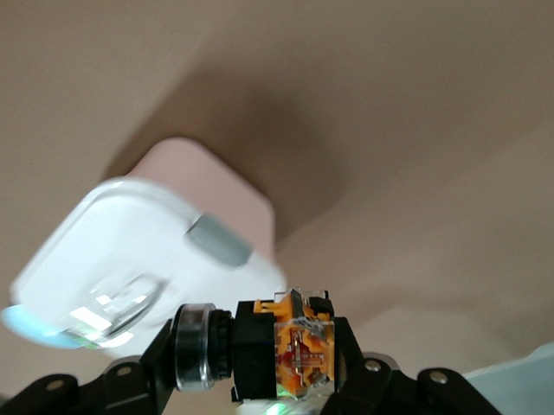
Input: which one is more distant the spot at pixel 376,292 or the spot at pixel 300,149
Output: spot at pixel 376,292
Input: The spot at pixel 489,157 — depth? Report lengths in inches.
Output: 16.3
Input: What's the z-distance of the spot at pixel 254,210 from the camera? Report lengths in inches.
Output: 16.8
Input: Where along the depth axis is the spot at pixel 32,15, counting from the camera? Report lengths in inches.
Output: 13.8
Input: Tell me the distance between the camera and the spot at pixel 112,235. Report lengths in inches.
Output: 13.2
